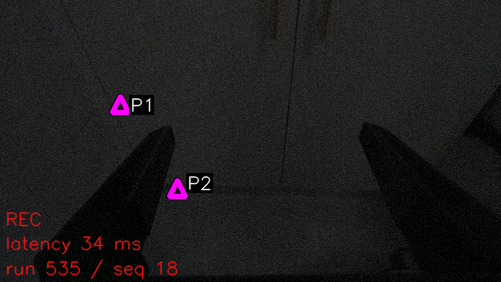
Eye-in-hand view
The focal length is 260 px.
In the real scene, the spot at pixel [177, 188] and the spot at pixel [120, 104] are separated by 41.5 cm, point to point.
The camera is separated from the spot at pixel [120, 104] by 58.2 cm.
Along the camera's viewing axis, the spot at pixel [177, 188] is 91.3 cm out.
